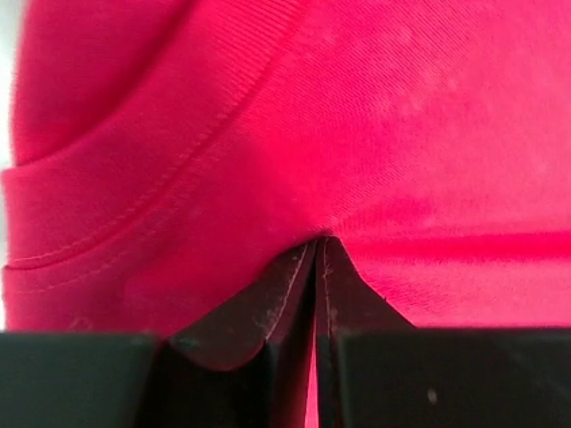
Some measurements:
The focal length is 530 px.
the ribbed collar at (x=151, y=177) camera depth: 5.1 inches
closer to camera (pixel (x=347, y=326) vs pixel (x=446, y=27)): pixel (x=347, y=326)
pixel (x=277, y=51) distance to camera: 4.7 inches
